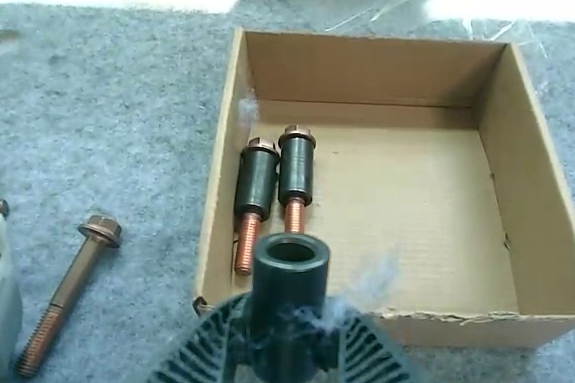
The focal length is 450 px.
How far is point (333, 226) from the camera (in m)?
0.236
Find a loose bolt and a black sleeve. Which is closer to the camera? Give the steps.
Loose bolt: at (71, 292), depth: about 20.3 cm
Black sleeve: at (291, 282), depth: about 10.5 cm
Compare the depths: 10.5 < 20.3
Closer: black sleeve
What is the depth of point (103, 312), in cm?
20.7
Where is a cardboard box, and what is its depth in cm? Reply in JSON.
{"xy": [540, 232], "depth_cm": 20.6}
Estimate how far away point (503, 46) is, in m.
0.244
